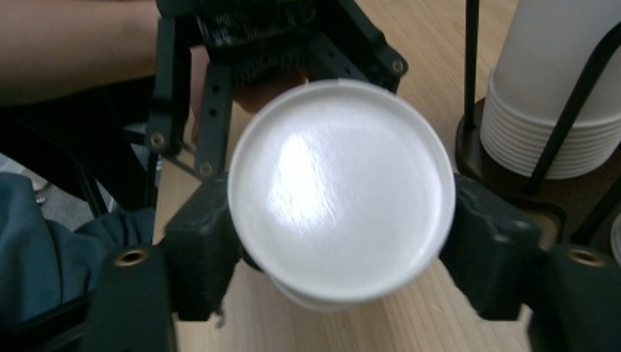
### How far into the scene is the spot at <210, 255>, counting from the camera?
7 cm

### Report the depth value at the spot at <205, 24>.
13 cm

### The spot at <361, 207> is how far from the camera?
8 cm

